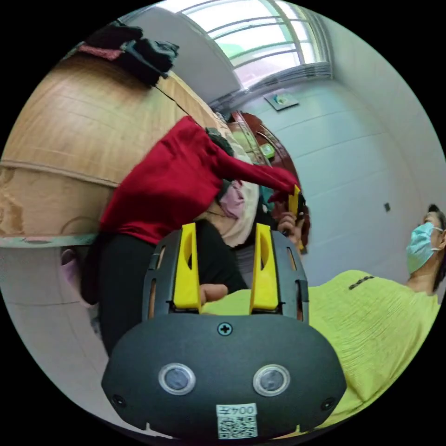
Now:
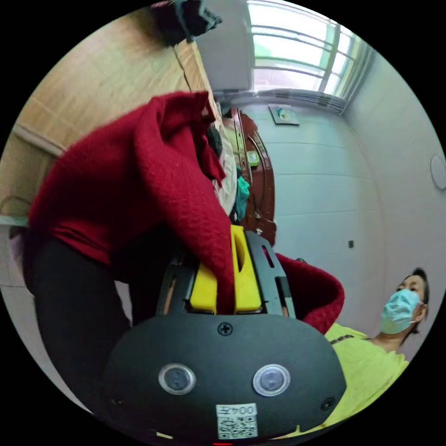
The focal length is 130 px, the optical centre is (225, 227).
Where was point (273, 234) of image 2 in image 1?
[308, 216]
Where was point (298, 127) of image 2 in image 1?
[299, 105]
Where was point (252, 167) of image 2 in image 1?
[270, 159]
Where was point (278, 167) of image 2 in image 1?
[294, 151]
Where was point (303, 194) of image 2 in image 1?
[325, 170]
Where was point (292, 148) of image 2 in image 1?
[301, 129]
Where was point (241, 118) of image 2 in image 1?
[244, 117]
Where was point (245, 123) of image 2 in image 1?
[249, 121]
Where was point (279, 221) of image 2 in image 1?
[310, 202]
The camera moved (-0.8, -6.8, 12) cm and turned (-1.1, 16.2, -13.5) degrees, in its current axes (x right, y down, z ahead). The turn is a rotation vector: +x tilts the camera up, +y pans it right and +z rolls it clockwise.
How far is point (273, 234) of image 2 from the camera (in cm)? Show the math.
Same point in image 1: (308, 216)
Lens distortion: too large to triangulate
Estimated depth ≈ 203.0 cm
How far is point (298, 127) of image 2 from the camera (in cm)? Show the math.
Same point in image 1: (299, 105)
Lens distortion: too large to triangulate
Estimated depth ≈ 215.6 cm
